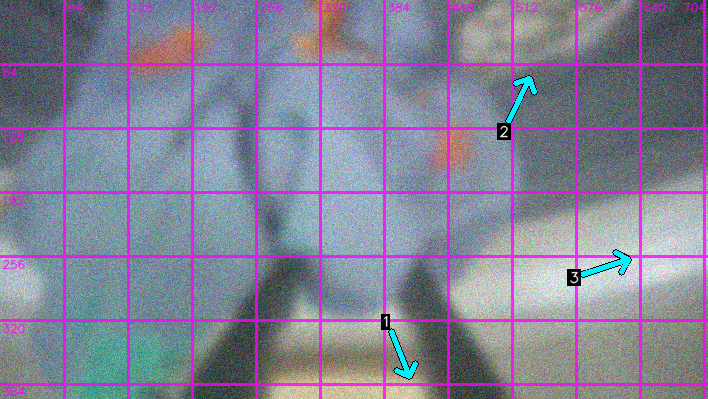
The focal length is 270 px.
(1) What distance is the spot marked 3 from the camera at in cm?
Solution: approx. 14.0 centimetres
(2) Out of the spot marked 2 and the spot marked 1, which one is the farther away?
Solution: the spot marked 1
